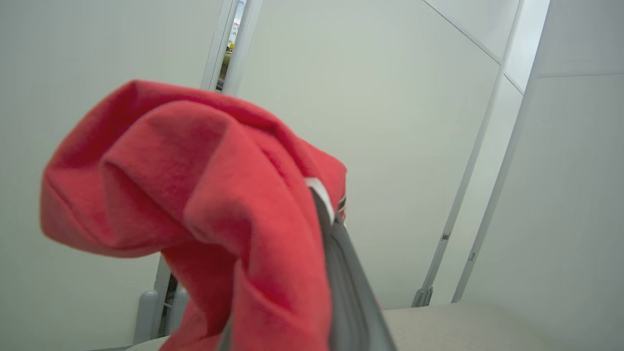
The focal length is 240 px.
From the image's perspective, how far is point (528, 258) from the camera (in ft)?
2.360

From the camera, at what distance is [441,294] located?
110.9cm

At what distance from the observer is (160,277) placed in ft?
1.897

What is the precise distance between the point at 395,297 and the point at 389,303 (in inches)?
1.64

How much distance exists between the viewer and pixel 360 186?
0.807 meters

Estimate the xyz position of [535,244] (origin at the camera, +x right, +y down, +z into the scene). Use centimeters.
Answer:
(69.8, 22.0, 71.0)

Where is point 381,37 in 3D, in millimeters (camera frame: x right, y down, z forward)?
(206, -399, 689)

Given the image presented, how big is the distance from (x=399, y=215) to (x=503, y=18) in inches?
34.91

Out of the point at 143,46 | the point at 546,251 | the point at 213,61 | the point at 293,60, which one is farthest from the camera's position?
the point at 546,251

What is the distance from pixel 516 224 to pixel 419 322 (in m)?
0.514

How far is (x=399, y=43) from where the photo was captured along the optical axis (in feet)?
2.373

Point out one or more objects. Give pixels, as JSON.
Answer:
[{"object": "red garment", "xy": [195, 195]}]

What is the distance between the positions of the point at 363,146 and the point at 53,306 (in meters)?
0.871

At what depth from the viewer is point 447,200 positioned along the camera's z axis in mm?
1041

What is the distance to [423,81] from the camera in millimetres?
808

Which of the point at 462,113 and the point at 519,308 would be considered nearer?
the point at 519,308

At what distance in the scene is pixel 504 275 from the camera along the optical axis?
762mm

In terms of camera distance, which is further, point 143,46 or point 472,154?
point 472,154
